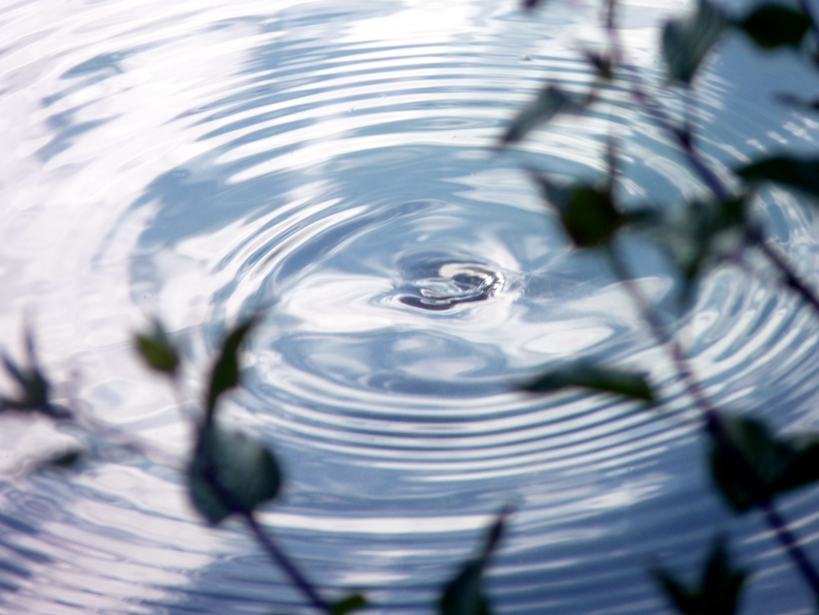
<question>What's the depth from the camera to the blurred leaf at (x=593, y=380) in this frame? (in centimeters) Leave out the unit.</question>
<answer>49.5</answer>
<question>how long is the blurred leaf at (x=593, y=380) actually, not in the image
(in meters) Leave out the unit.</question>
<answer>0.045</answer>
